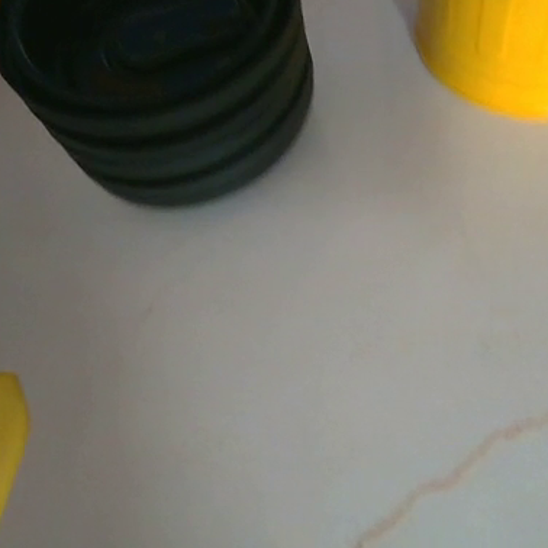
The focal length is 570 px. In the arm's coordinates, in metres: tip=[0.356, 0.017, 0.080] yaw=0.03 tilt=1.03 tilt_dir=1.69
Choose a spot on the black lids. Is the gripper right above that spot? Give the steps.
Black lids: at (151, 50)
Spot straight below the gripper: (343, 462)
Error right in the picture ≈ -0.052 m
Error up in the picture ≈ 0.111 m
Picture right, in the arm's axes = (cos(yaw), sin(yaw)) = (cos(0.03), sin(0.03)) = (1.000, 0.030)
Picture up, in the arm's axes = (-sin(yaw), cos(yaw)) = (-0.030, 1.000)
Move = error right · picture right + error up · picture up = -0.052 · (1.000, 0.030) + 0.111 · (-0.030, 1.000) = (-0.055, 0.109) m
New position = tip + move = (0.356, 0.017) + (-0.055, 0.109) = (0.301, 0.126) m
Length of the move = √((-0.055)² + 0.109²) = 0.122 m
Lined up (within 0.02 m)? 0.122 ≥ 0.02, so no
